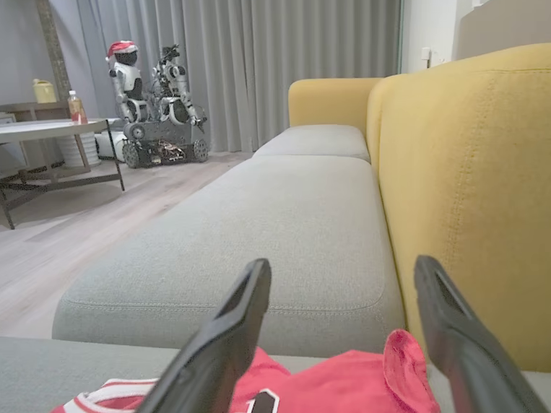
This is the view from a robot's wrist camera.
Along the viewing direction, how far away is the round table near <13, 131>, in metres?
1.889 metres
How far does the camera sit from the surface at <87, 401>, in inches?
11.9 inches
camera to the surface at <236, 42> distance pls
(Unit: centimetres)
351.8 centimetres
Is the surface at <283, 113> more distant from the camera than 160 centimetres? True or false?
True
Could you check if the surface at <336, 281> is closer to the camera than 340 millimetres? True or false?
False
